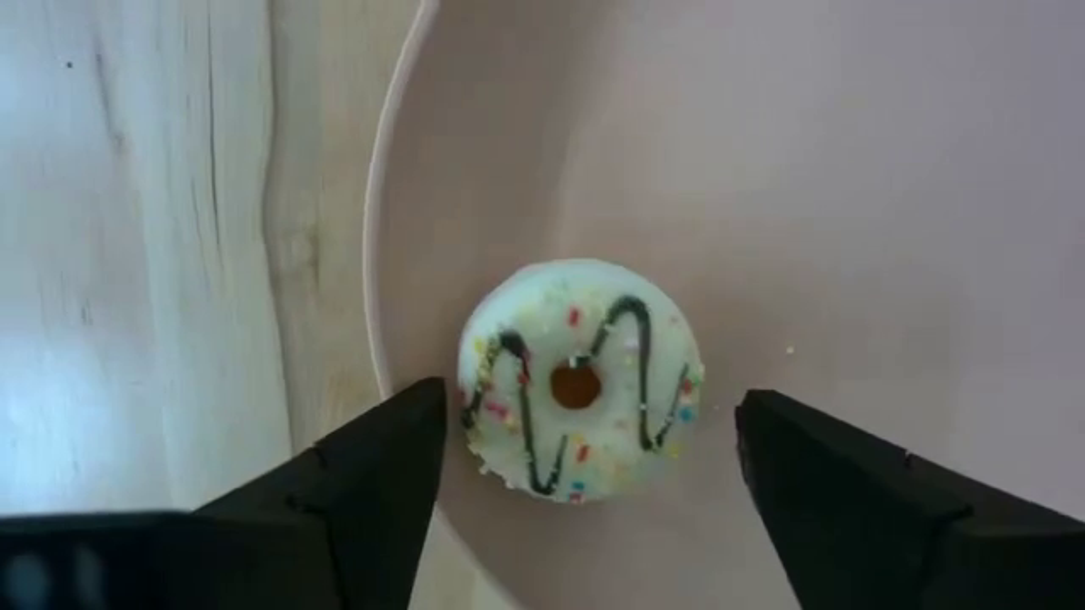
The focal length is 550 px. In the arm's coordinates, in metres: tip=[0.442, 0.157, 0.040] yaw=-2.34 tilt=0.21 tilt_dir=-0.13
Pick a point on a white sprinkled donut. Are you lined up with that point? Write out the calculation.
White sprinkled donut: pixel (580, 400)
Spot straight below the gripper: (597, 405)
Error right in the picture ≈ -0.002 m
Error up in the picture ≈ 0.006 m
Picture right, in the arm's axes = (cos(yaw), sin(yaw)) = (cos(-2.34), sin(-2.34)) = (-0.696, -0.718)
Picture up, in the arm's axes = (-sin(yaw), cos(yaw)) = (0.718, -0.696)
Move = error right · picture right + error up · picture up = -0.002 · (-0.696, -0.718) + 0.006 · (0.718, -0.696) = (0.006, -0.003) m
Target = tip + move = (0.442, 0.157) + (0.006, -0.003) = (0.448, 0.154) m
Length of the move = √(0.006² + (-0.003)²) = 0.007 m
Lined up (within 0.02 m)? 0.007 < 0.02, so yes
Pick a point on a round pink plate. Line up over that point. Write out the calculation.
Round pink plate: pixel (848, 204)
Spot straight below the gripper: (597, 405)
Error right in the picture ≈ 0.047 m
Error up in the picture ≈ 0.039 m
Picture right, in the arm's axes = (cos(yaw), sin(yaw)) = (cos(-2.34), sin(-2.34)) = (-0.696, -0.718)
Picture up, in the arm's axes = (-sin(yaw), cos(yaw)) = (0.718, -0.696)
Move = error right · picture right + error up · picture up = 0.047 · (-0.696, -0.718) + 0.039 · (0.718, -0.696) = (-0.005, -0.061) m
Target = tip + move = (0.442, 0.157) + (-0.005, -0.061) = (0.437, 0.096) m
Length of the move = √((-0.005)² + (-0.061)²) = 0.061 m
Lined up before moving (within 0.02 m)? 0.061 ≥ 0.02, so no
